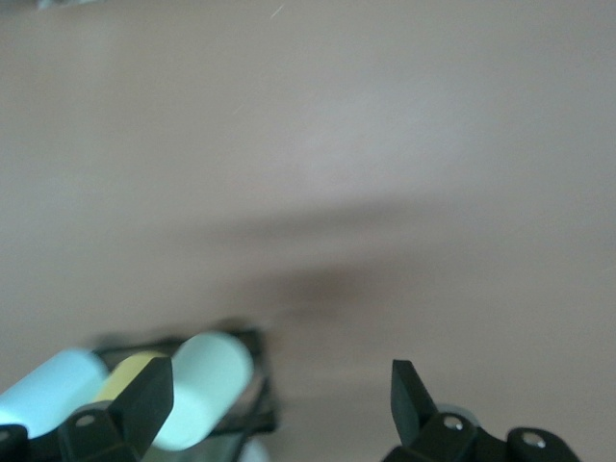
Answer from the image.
[request] Camera distance of the mint cup at pixel (207, 384)?
[reply] ~31.6 cm
[request] how far is it the blue cup at pixel (52, 384) to the mint cup at pixel (207, 384)
[reply] ~16.6 cm
[request] Looking at this photo, what's the depth of the spot at pixel (574, 383)?
[reply] ~42.6 cm
[request] How far does the camera sit from the spot at pixel (135, 150)?
[reply] ~43.1 cm
[request] Depth comparison between the spot at pixel (416, 324) and the spot at pixel (432, 444): which is farther?
[reply] The spot at pixel (416, 324)
